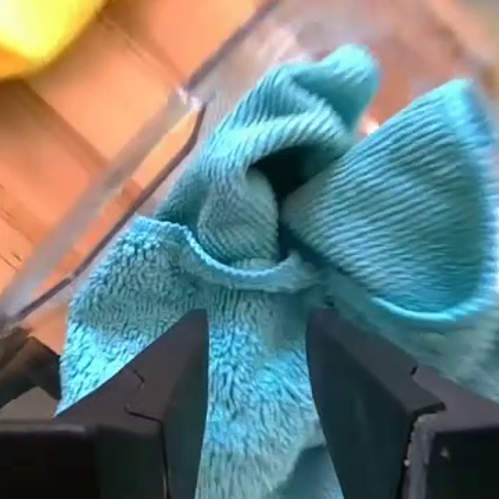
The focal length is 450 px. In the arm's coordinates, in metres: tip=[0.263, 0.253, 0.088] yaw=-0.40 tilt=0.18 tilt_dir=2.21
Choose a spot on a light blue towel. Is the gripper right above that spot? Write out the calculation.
Light blue towel: at (312, 219)
Going straight down, the gripper lands at: (268, 300)
Error right in the image ≈ 0.010 m
Error up in the image ≈ 0.024 m
Image right, in the arm's axes = (cos(yaw), sin(yaw)) = (cos(-0.40), sin(-0.40)) = (0.921, -0.389)
Image up, in the arm's axes = (-sin(yaw), cos(yaw)) = (0.389, 0.921)
Move = error right × image right + error up × image up = 0.010 × (0.921, -0.389) + 0.024 × (0.389, 0.921) = (0.019, 0.018) m
Target = tip + move = (0.263, 0.253) + (0.019, 0.018) = (0.282, 0.271) m
Length of the move = √(0.019² + 0.018²) = 0.026 m
Lined up (within 0.02 m)? 0.026 ≥ 0.02, so no
